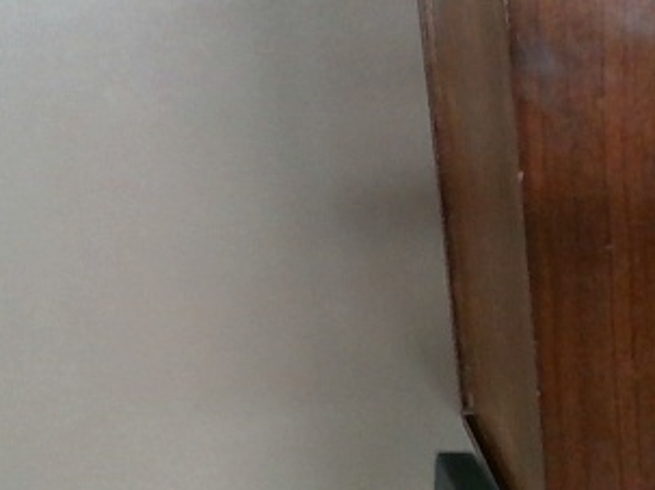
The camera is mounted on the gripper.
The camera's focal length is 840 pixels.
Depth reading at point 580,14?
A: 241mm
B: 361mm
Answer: B: 361mm
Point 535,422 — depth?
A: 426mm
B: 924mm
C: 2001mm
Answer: A: 426mm
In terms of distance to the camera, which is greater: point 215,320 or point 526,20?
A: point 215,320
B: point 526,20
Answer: A: point 215,320
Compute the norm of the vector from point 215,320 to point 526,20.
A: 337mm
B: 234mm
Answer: A: 337mm
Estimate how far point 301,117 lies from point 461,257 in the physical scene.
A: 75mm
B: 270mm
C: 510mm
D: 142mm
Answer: D: 142mm
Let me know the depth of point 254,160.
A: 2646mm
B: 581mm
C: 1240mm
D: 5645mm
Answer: B: 581mm
